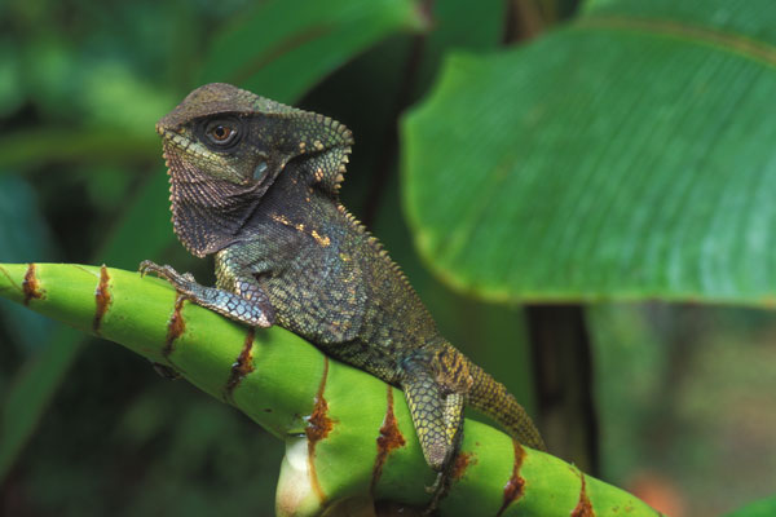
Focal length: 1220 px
Q1. Give me the width of the lizard at (314, 257), please.
[A] 20mm
[B] 62mm
[C] 110mm
[D] 35mm
A1. D

Q2. Guess how far the lizard at (314, 257) is from the lens.
[A] 289mm
[B] 117mm
[C] 184mm
[D] 74mm
A2. A

